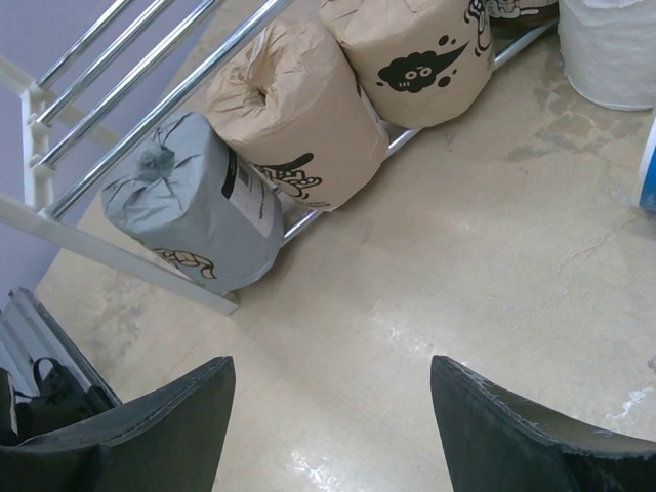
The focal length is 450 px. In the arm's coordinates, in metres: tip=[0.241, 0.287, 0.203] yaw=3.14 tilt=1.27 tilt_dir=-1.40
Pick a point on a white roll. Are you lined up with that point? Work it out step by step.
White roll: at (622, 35)
Going straight down, the gripper lands at: (469, 424)
Gap right in the picture ≈ 0.144 m
Gap up in the picture ≈ 0.201 m
Picture right, in the arm's axes = (cos(yaw), sin(yaw)) = (cos(3.14), sin(3.14)) = (-1.000, 0.002)
Picture up, in the arm's axes = (-sin(yaw), cos(yaw)) = (-0.002, -1.000)
Move = gap right × picture right + gap up × picture up = 0.144 × (-1.000, 0.002) + 0.201 × (-0.002, -1.000) = (-0.144, -0.201) m
Target = tip + move = (0.241, 0.287) + (-0.144, -0.201) = (0.097, 0.086) m
Distance to move = √((-0.144)² + (-0.201)²) = 0.247 m
Lined up (within 0.02 m)? 0.247 ≥ 0.02, so no
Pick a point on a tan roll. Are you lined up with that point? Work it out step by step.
Tan roll: at (413, 41)
Going straight down, the gripper lands at: (469, 424)
Gap right in the picture ≈ 0.029 m (as if seen from straight overhead; perspective puts the point's pixel left of the landing spot)
Gap up in the picture ≈ 0.217 m
Picture right, in the arm's axes = (cos(yaw), sin(yaw)) = (cos(3.14), sin(3.14)) = (-1.000, 0.002)
Picture up, in the arm's axes = (-sin(yaw), cos(yaw)) = (-0.002, -1.000)
Move = gap right × picture right + gap up × picture up = 0.029 × (-1.000, 0.002) + 0.217 × (-0.002, -1.000) = (-0.029, -0.217) m
Target = tip + move = (0.241, 0.287) + (-0.029, -0.217) = (0.212, 0.070) m
Distance to move = √((-0.029)² + (-0.217)²) = 0.219 m
Lined up (within 0.02 m)? 0.219 ≥ 0.02, so no
